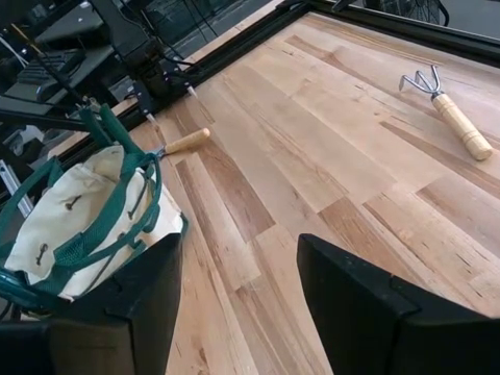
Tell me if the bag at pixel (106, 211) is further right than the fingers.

no

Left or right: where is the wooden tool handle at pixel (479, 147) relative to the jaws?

right

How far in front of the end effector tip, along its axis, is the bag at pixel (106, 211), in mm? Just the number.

197

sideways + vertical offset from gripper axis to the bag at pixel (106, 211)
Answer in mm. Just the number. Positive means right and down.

(-114, 79)

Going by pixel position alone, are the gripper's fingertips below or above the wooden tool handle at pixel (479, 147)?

below

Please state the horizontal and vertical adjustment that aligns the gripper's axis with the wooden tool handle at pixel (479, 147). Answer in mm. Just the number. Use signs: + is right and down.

(251, 22)

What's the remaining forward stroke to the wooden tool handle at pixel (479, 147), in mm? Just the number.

225

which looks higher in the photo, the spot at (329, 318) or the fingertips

the fingertips

